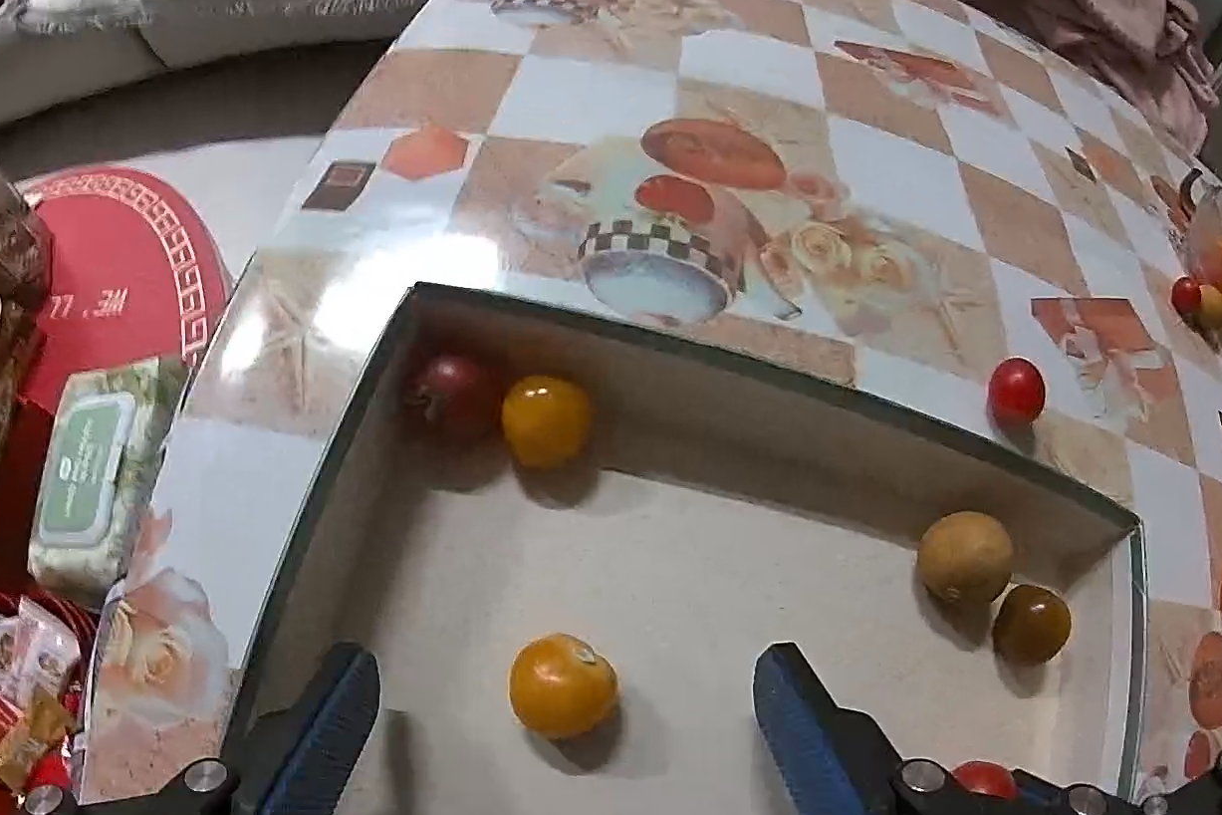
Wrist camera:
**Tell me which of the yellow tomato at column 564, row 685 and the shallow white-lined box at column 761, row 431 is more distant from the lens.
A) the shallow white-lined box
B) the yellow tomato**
A

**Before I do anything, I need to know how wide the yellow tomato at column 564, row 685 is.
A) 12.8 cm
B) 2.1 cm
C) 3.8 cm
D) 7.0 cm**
B

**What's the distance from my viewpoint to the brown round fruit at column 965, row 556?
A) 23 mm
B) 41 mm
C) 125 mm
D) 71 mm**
C

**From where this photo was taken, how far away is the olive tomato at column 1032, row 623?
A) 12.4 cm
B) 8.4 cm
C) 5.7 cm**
A

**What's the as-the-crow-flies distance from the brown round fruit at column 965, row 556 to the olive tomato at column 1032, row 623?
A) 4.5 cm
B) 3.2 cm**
B

